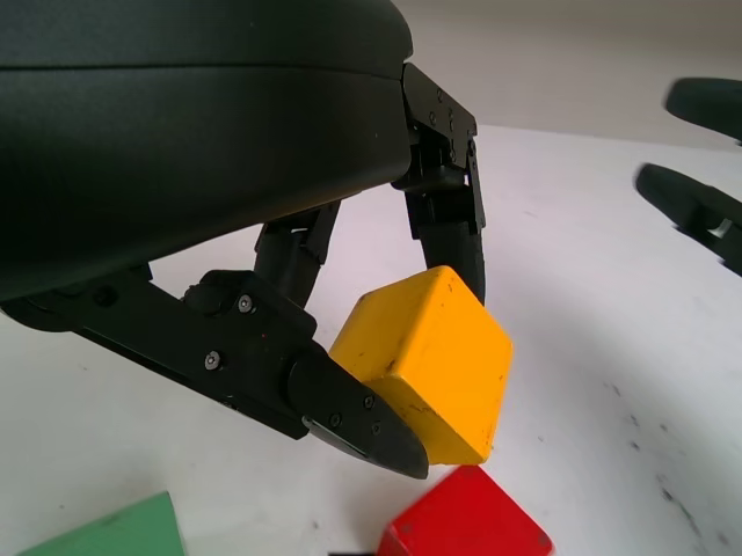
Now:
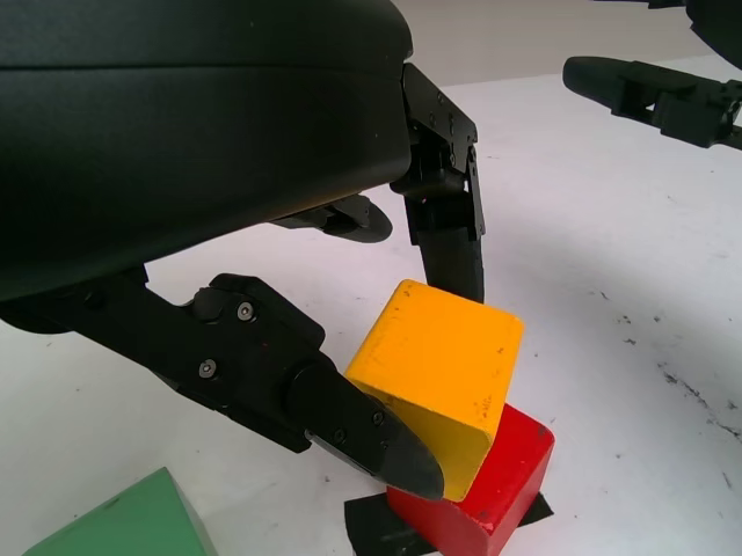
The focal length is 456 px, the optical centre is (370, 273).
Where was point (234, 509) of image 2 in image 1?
[219, 536]
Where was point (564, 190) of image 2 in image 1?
[592, 272]
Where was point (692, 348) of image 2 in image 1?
[693, 467]
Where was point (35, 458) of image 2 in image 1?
[29, 437]
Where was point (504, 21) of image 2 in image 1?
[565, 86]
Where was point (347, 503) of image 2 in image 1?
[331, 553]
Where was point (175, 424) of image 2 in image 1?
[174, 433]
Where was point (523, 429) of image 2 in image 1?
[521, 525]
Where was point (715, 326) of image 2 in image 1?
[719, 448]
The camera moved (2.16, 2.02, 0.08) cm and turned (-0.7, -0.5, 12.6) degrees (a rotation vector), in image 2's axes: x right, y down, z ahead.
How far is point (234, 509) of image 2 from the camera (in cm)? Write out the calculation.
In image 1: (219, 536)
Lens distortion: small
Without the rotation = (219, 536) rotated by (0.7, 0.5, -12.6) degrees = (284, 554)
Disparity in x = 284 - 234 = 50 px
Pixels from centre = 284 - 370 = -86 px
Depth = (focal length * move right - pixels from centre * move ahead) / disparity = (456 * 2.16 - (-86) * 0.08) / 50 = (984.96 - (-6.88)) / 50 = 991.84 / 50 = 19.8 cm
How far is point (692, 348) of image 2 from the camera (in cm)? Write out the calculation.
In image 1: (693, 467)
Lens distortion: small
Without the rotation = (693, 467) rotated by (0.7, 0.5, -12.6) degrees = (732, 386)
Disparity in x = 732 - 692 = 40 px
Pixels from centre = 732 - 370 = 362 px
Depth = (focal length * move right - pixels from centre * move ahead) / disparity = (456 * 2.16 - 362 * 0.08) / 40 = (984.96 - 28.96) / 40 = 956 / 40 = 23.9 cm
